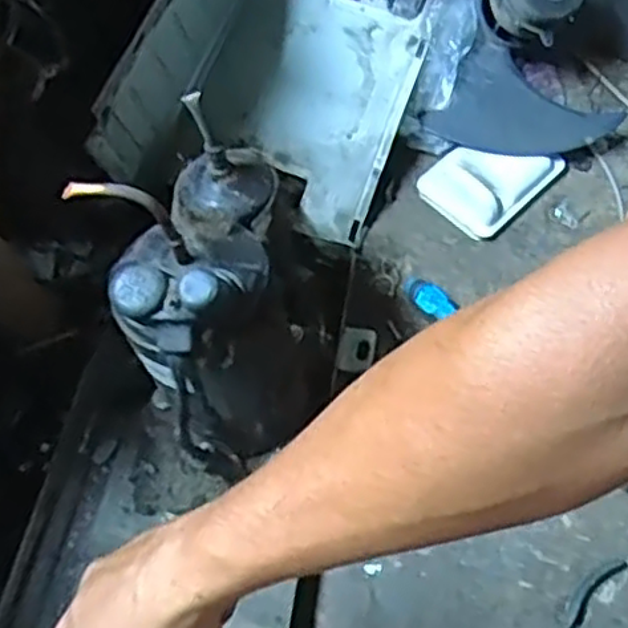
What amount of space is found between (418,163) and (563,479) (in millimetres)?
746

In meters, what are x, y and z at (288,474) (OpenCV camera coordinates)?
(-0.007, 0.065, 0.352)

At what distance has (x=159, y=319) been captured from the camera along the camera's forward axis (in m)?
0.55

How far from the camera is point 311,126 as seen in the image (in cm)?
92.4

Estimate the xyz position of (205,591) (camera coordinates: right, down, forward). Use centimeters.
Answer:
(-4.1, 11.5, 37.1)

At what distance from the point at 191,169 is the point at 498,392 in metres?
0.48

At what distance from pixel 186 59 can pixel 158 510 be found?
46.4 cm

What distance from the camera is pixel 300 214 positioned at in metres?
0.93

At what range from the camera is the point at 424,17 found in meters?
0.95

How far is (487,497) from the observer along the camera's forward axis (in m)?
0.30

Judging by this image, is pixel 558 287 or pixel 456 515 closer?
pixel 558 287

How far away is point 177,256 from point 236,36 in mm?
453

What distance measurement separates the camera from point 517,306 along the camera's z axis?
0.889ft

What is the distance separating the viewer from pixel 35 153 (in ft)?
2.72

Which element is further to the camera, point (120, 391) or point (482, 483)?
point (120, 391)

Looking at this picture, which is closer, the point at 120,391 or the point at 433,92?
the point at 120,391

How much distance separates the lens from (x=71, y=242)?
37.28 inches

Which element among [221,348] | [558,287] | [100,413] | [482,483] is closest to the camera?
[558,287]

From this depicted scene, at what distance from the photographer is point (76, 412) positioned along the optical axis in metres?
0.84

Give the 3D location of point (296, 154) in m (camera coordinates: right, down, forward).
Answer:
(-0.016, -0.186, 0.920)

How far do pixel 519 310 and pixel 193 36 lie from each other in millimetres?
715

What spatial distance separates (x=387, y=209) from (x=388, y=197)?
0.68 inches

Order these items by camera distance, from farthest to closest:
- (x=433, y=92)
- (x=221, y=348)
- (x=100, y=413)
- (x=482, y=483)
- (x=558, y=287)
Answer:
(x=433, y=92) → (x=100, y=413) → (x=221, y=348) → (x=482, y=483) → (x=558, y=287)
